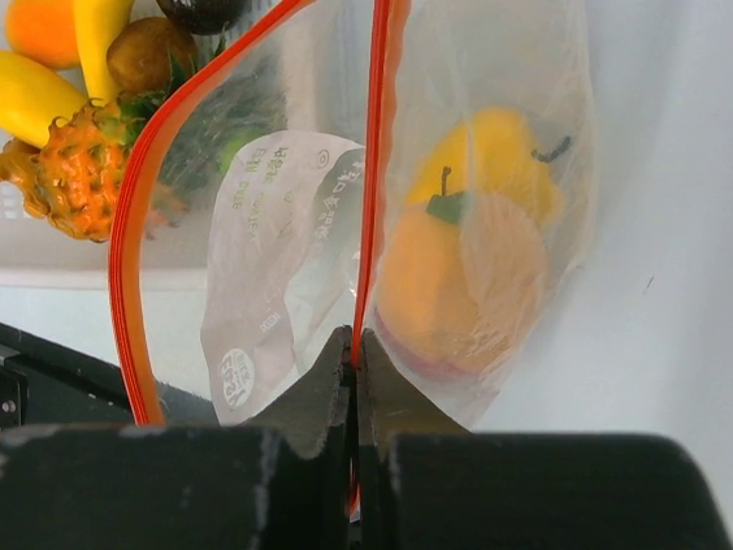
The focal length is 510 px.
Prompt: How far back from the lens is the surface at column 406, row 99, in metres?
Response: About 0.317 m.

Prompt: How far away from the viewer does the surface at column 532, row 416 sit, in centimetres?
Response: 33.5 cm from the camera.

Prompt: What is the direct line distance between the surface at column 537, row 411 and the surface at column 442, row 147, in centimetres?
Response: 18.2 cm or so.

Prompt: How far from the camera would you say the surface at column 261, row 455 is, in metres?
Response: Maybe 0.034 m.

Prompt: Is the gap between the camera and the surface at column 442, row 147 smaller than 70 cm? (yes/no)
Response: Yes.

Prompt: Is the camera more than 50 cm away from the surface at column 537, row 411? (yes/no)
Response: No.

